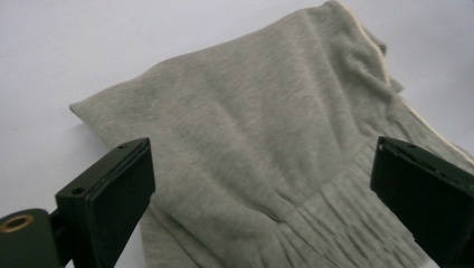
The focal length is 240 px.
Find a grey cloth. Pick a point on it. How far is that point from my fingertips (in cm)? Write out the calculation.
Where the fingertips would meet: at (257, 150), depth ≈ 11.4 cm
Grey cloth: at (264, 111), depth ≈ 16.7 cm
Forward = object depth - fingertip depth = 16.7 - 11.4 = 5.3 cm
Right of the fingertips ≈ 0.9 cm
Down from the fingertips ≈ -2.3 cm
Straight-line distance = √(forward² + right² + down²) = √(5.3² + 0.9² + (-2.3)²) = 5.8 cm
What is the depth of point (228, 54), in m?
0.194
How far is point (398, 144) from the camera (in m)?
0.080
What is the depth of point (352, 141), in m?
0.154
